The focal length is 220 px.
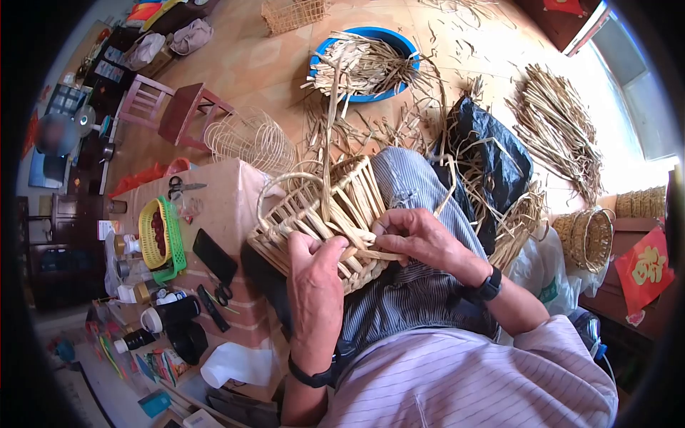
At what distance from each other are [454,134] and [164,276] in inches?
45.13

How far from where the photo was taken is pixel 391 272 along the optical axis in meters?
0.395

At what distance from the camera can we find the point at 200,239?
1.853 ft

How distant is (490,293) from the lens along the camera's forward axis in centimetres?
26.4

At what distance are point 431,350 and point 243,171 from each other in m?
0.547

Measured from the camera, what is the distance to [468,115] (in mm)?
653

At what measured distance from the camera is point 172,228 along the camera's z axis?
0.485 m

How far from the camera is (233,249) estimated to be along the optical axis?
18.89 inches

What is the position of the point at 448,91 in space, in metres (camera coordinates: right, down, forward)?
(0.455, -0.578, 0.788)

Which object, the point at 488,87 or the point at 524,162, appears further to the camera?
the point at 488,87

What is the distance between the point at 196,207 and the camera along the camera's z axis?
495 mm

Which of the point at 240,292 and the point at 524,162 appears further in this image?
the point at 524,162

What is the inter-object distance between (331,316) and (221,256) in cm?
39.0

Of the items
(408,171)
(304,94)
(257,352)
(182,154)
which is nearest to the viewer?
(408,171)

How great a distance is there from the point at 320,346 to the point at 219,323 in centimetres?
42.0

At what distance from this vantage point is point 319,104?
903 millimetres

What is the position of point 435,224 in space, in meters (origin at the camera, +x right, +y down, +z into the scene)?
(0.121, 0.008, 0.287)

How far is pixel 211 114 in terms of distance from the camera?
2.747 feet

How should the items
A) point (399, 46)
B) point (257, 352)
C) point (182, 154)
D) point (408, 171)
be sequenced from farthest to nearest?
point (182, 154)
point (399, 46)
point (257, 352)
point (408, 171)

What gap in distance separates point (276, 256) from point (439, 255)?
0.776 feet

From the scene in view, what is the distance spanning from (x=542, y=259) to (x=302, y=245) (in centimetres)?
98.4

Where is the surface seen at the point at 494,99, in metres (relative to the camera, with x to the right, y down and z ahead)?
(0.700, -0.569, 0.749)

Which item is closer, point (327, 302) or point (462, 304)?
point (327, 302)
